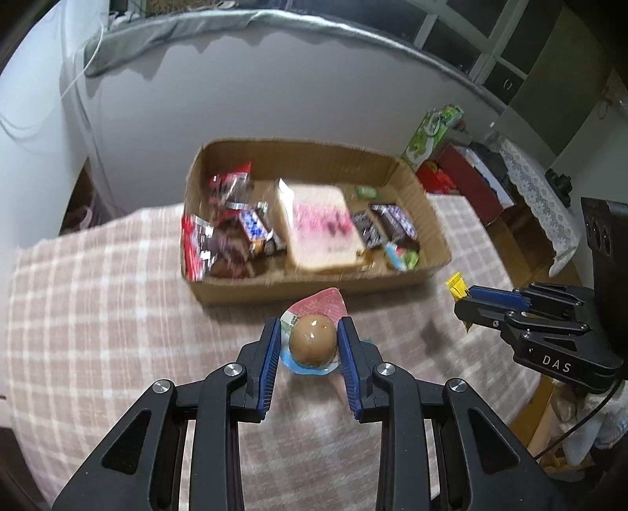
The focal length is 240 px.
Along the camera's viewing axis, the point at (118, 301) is 0.18 metres out.
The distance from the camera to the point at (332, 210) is 0.25 metres.
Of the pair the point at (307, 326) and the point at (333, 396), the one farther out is the point at (333, 396).
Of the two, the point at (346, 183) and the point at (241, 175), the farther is the point at (346, 183).
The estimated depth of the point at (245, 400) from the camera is 0.07 metres.
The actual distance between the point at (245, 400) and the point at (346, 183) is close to 0.30 metres.
